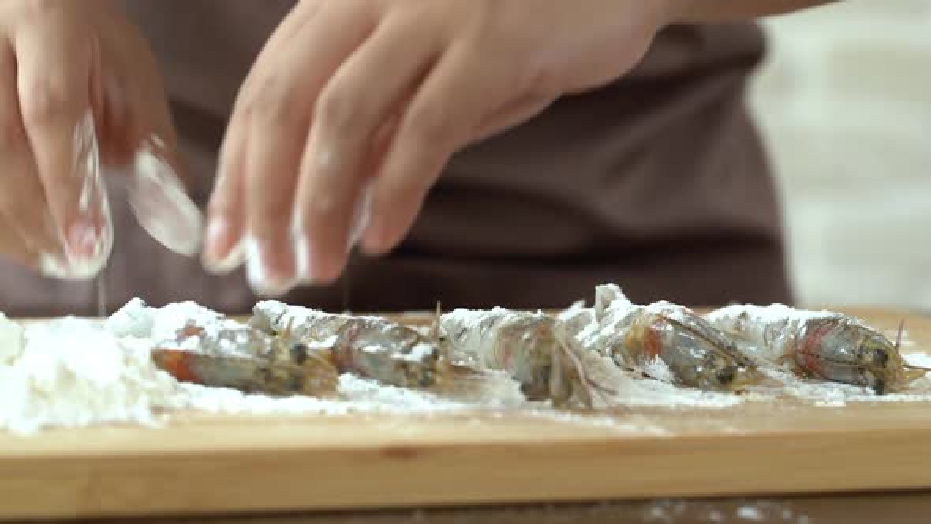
<question>Say which is more distant from the camera: point <185, 49> or point <756, 5>. Reply in plain English.</question>
<answer>Point <185, 49>, by depth.</answer>
<question>Say the depth of the raw shrimp seen at <360, 343>. I need it in centimetres. Reply in plain English.</question>
<answer>69.6 centimeters.</answer>
<question>How far is the raw shrimp seen at <360, 343> from point <231, 340>? I need it in centimetres. Reply in plain English.</question>
<answer>Straight line: 4.1 centimeters.</answer>
<question>Which is closer to where the photo was taken from, point <742, 199> or point <231, 340>? Reply in plain English.</question>
<answer>Point <231, 340>, it seems.</answer>
<question>If I drew a straight line from point <742, 199> to point <756, 5>, how long would it be? I need it in centimetres. Reply in plain English.</question>
<answer>Approximately 25.2 centimeters.</answer>
